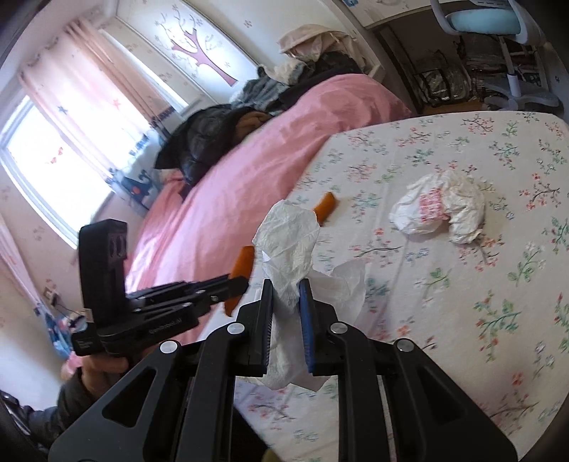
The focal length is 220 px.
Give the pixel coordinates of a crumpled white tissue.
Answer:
(290, 245)

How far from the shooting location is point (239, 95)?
1.074m

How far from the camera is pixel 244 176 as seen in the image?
1.583ft

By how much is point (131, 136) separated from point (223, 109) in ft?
2.563

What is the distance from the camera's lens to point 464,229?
14.1 centimetres

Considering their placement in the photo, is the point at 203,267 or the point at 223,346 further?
the point at 203,267

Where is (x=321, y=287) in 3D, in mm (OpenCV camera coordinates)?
(23, 34, 128)

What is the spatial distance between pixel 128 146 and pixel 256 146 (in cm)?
125.8

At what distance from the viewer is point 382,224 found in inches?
9.06

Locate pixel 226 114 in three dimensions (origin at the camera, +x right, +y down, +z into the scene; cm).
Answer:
(-26.0, -53.4, 88.3)

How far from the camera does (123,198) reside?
119.2 centimetres

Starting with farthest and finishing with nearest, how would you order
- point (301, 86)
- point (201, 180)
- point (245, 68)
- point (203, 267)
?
point (245, 68), point (201, 180), point (301, 86), point (203, 267)

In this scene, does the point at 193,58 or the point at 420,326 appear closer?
the point at 420,326

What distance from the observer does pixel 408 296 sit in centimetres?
16.3

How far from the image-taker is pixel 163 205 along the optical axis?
46.81 inches

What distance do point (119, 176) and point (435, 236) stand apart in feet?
5.278

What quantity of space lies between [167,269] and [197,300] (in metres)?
0.371

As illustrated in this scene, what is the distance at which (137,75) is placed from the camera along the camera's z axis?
103.0 centimetres
